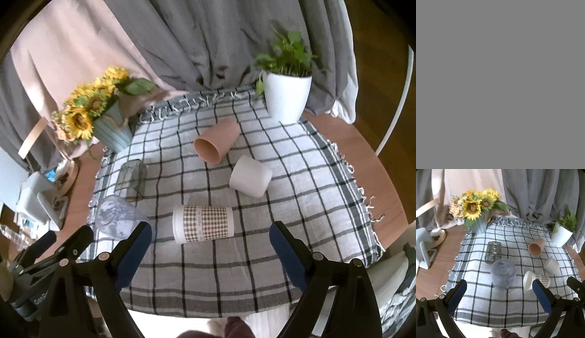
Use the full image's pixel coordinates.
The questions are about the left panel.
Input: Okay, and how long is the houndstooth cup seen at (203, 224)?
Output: Maybe 9.5cm.
